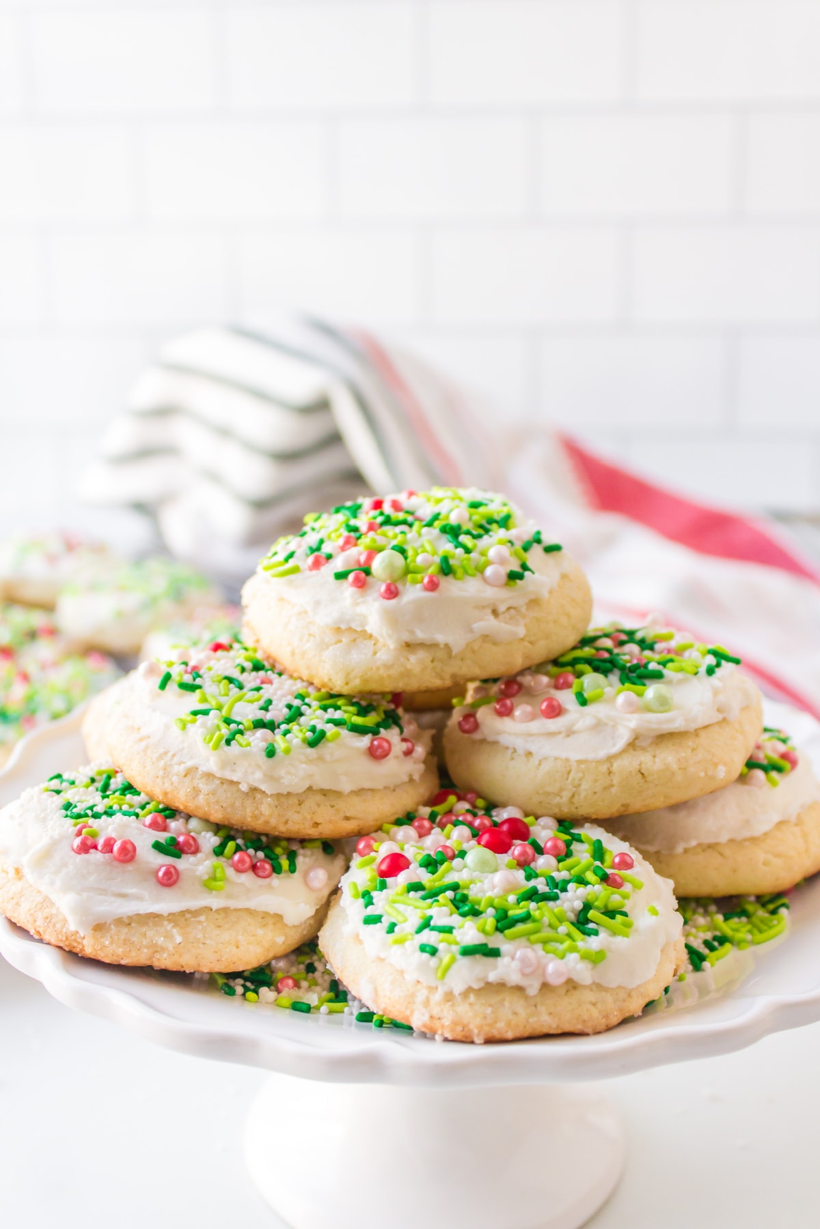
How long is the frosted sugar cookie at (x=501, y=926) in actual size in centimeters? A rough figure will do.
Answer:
7
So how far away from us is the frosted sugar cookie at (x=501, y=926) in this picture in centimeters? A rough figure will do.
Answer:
35
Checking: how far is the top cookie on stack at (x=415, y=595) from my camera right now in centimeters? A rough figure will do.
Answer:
38
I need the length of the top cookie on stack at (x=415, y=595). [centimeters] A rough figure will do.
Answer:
8
